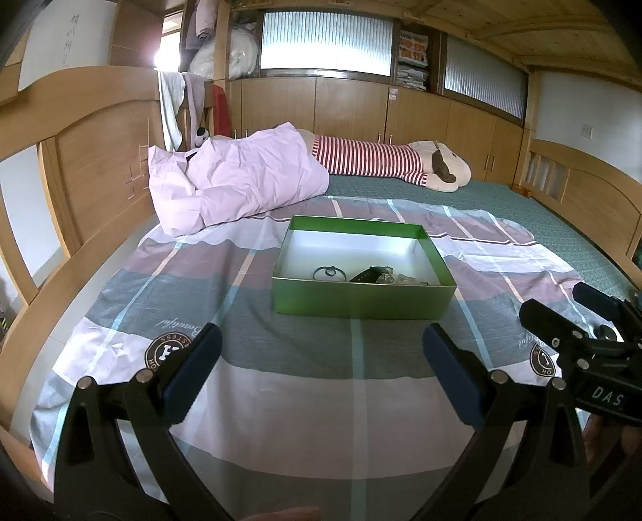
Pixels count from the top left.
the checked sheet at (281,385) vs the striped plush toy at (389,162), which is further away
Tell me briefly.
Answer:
Looks like the striped plush toy.
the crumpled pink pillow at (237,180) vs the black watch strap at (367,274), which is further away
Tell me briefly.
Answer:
Looks like the crumpled pink pillow.
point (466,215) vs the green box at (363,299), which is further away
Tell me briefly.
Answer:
Looks like point (466,215).
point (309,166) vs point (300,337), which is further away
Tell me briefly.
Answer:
Looks like point (309,166).
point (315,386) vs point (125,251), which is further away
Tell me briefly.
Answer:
Looks like point (125,251).
